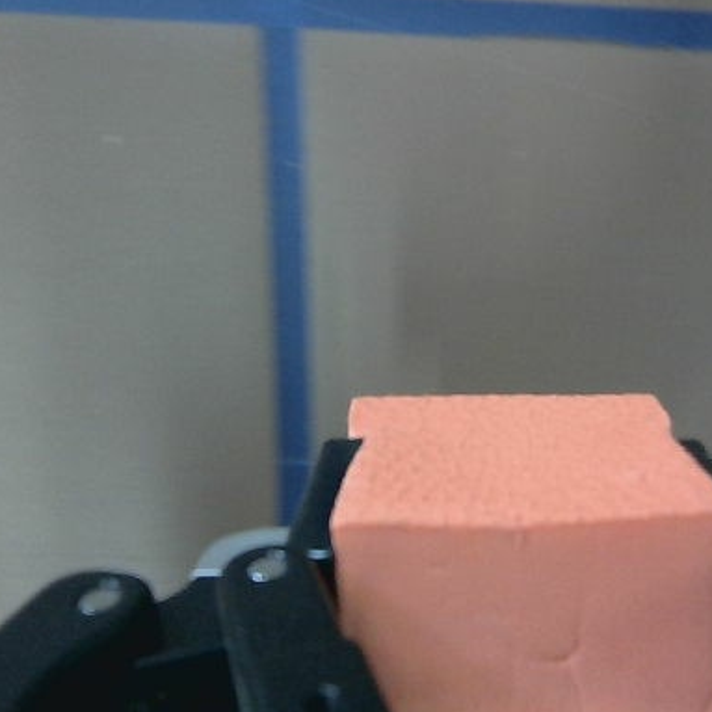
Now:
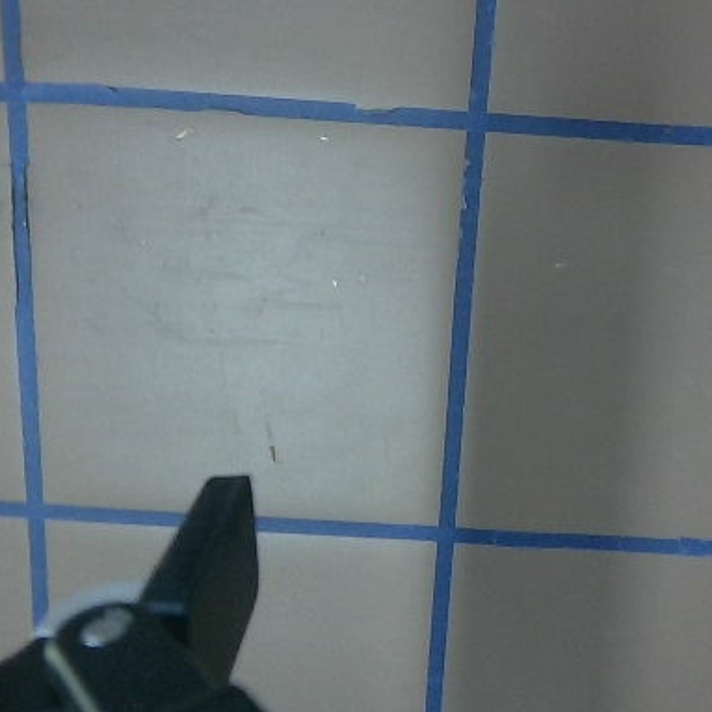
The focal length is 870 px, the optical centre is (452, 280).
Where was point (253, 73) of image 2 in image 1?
out of view
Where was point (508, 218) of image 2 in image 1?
out of view
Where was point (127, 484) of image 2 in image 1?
out of view
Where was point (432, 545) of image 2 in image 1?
out of view
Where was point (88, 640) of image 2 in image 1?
on the gripper
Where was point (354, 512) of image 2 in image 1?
out of view
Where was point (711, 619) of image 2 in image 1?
out of view
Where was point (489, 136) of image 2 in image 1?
out of view
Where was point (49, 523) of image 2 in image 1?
out of view
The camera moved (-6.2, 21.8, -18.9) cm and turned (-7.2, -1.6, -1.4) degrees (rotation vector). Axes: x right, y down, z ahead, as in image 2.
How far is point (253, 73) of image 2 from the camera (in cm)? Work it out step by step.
In image 1: out of view, so can't triangulate
Depth by eye ~ 45.0 cm
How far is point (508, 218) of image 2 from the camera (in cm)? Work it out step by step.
In image 1: out of view, so can't triangulate
Depth by eye ~ 46.9 cm
